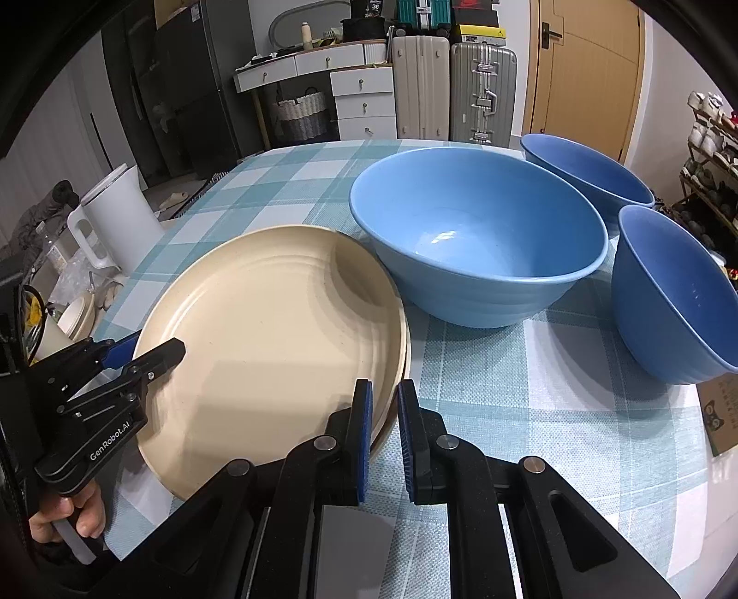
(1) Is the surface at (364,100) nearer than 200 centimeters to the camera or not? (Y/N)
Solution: Y
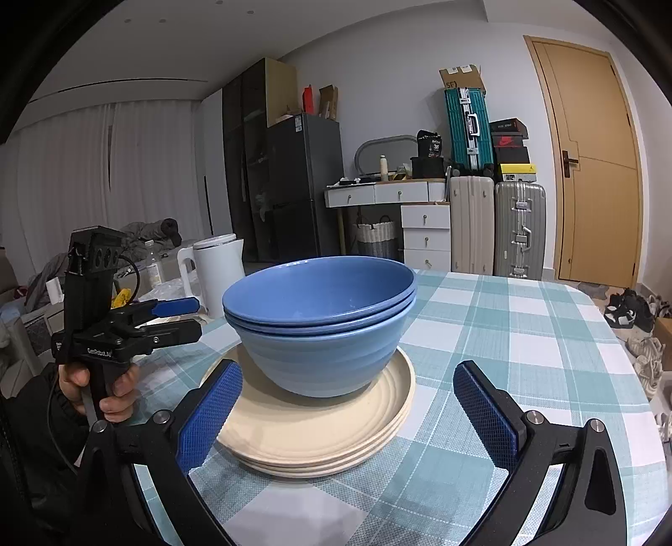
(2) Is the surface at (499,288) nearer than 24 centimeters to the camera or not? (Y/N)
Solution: N
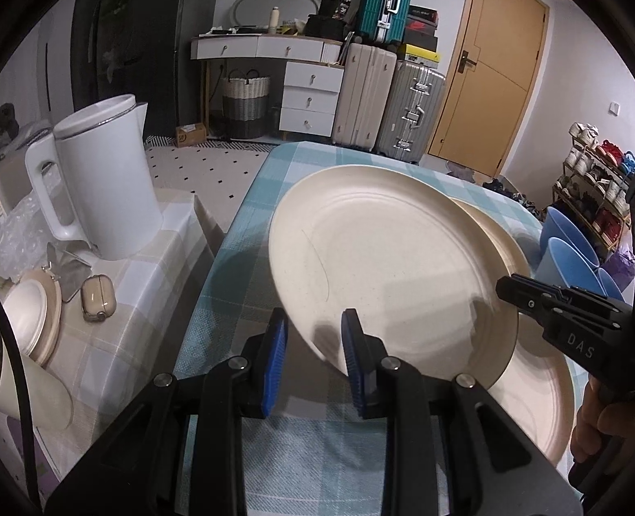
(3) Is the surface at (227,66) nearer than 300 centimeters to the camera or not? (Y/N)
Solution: Y
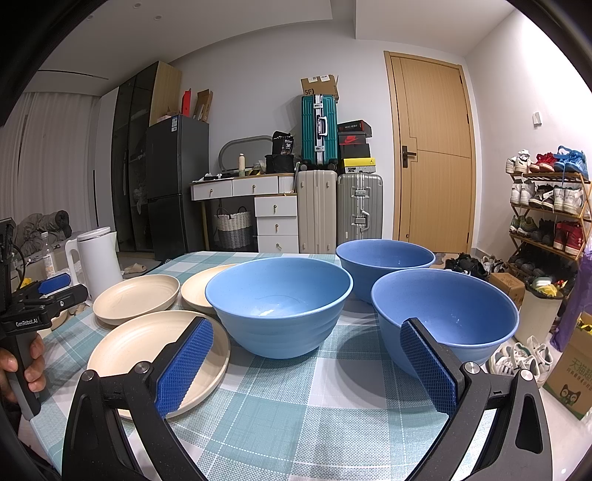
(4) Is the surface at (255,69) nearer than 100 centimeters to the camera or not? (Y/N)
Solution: N
